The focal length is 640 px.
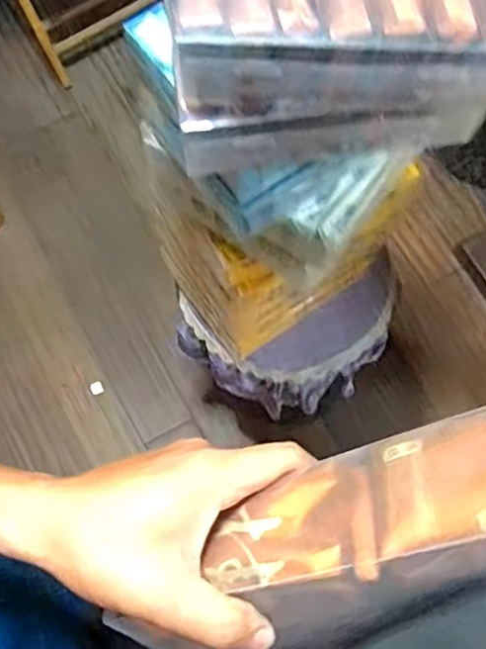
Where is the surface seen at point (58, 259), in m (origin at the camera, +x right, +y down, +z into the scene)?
(-0.505, -0.158, 1.778)

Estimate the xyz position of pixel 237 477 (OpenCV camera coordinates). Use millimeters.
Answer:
(-3, 70, 278)

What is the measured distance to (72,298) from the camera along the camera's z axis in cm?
179.8

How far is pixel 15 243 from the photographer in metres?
1.755

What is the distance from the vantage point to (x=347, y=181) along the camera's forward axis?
2.120 feet

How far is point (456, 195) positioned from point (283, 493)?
1.497m

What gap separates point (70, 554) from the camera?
0.849 ft

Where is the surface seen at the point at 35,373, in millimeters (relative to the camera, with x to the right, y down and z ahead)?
(-592, 156, 1807)

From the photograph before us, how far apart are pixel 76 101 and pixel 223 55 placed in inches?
65.73

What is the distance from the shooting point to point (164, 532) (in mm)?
267

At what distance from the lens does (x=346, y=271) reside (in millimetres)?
1020

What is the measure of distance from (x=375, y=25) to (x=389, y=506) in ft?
1.021

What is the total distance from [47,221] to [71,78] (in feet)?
1.486

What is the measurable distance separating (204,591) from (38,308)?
164.1cm

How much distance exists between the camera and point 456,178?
170.9 cm

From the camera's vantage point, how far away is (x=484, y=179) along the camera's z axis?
169.3 cm

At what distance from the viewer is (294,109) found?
0.460 metres
